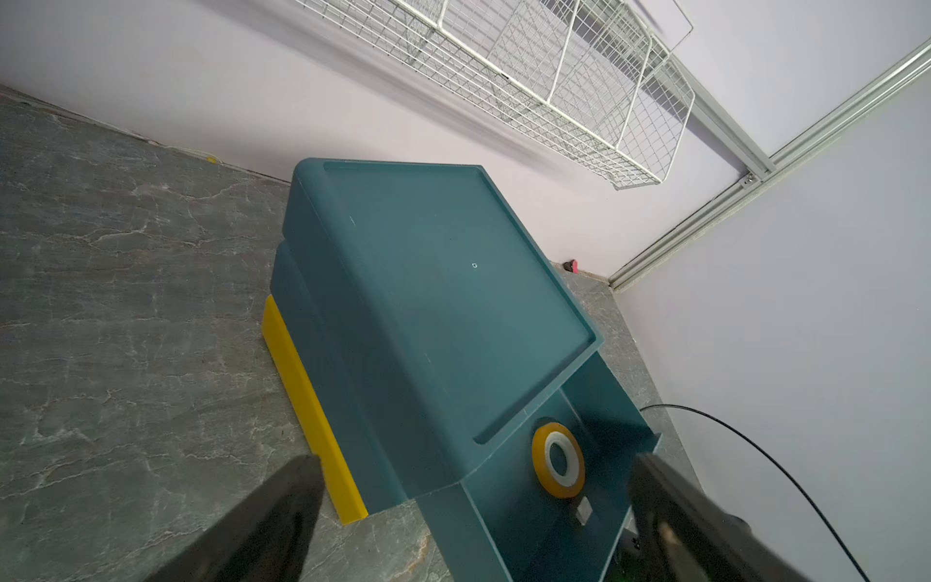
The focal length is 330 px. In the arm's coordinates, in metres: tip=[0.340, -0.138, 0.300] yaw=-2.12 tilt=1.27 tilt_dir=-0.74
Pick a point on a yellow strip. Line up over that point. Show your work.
Yellow strip: pixel (341, 486)
Spot straight below the gripper: (290, 560)
Offset right in the picture ≈ 0.016 m
Offset up in the picture ≈ 0.044 m
Picture right, in the arm's axes = (cos(yaw), sin(yaw)) = (cos(-2.12), sin(-2.12)) = (-0.522, -0.853)
Picture up, in the arm's axes = (-sin(yaw), cos(yaw)) = (0.853, -0.522)
Move = offset right × picture right + offset up × picture up = 0.016 × (-0.522, -0.853) + 0.044 × (0.853, -0.522) = (0.029, -0.037) m
Target = tip + move = (0.340, -0.138) + (0.029, -0.037) = (0.369, -0.175) m
Distance to move = √(0.029² + (-0.037)²) = 0.047 m
Already lined up (within 0.02 m)? 0.047 ≥ 0.02, so no
